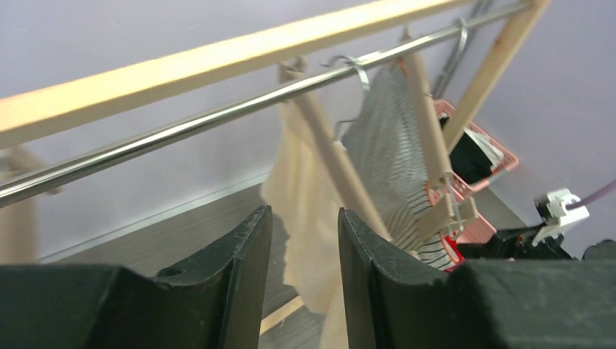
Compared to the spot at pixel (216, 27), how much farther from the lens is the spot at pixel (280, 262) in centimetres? ~19.9cm.
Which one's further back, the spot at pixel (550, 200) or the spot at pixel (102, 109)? The spot at pixel (550, 200).
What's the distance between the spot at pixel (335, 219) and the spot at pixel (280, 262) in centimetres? ~40.6cm.
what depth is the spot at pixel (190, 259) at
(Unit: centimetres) ~8.4cm.
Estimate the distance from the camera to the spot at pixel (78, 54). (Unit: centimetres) ~43.3cm.
